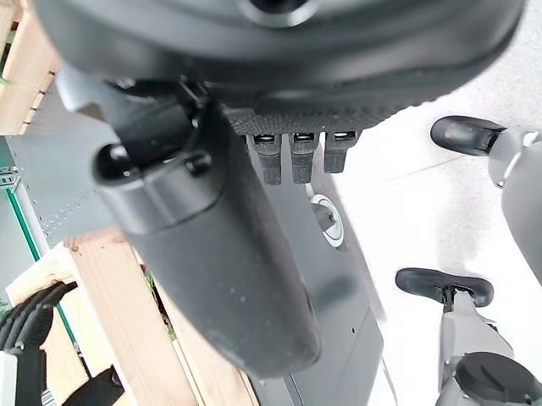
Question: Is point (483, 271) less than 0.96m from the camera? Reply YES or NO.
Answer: YES

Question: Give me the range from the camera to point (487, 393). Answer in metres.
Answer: 0.282m

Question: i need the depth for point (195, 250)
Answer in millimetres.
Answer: 63mm

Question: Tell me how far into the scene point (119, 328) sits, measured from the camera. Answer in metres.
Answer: 0.297m

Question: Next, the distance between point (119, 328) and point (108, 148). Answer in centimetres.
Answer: 31.6cm

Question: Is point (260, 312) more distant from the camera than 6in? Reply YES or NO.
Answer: NO

